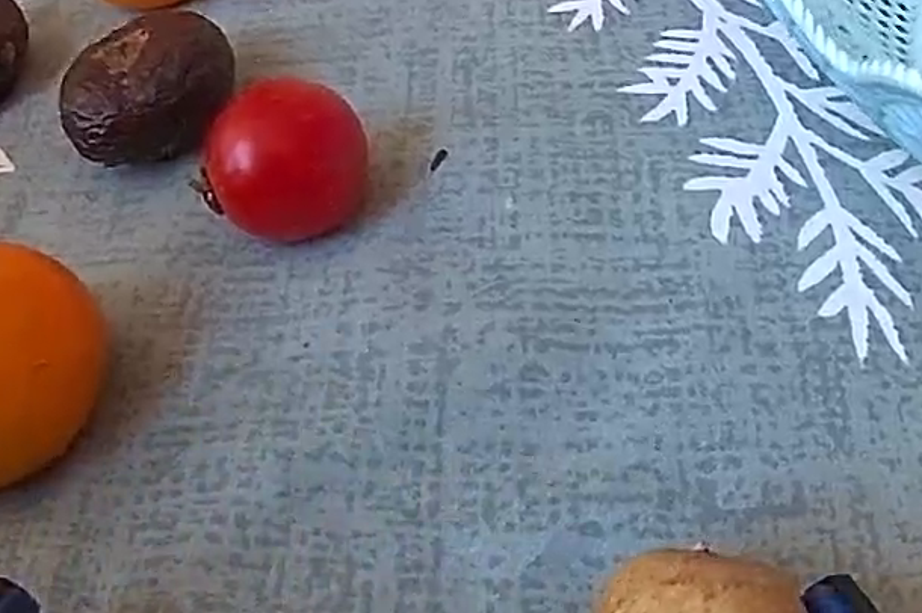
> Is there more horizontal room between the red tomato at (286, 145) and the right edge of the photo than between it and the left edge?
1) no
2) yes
2
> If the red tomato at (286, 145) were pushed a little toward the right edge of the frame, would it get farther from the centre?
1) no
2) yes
1
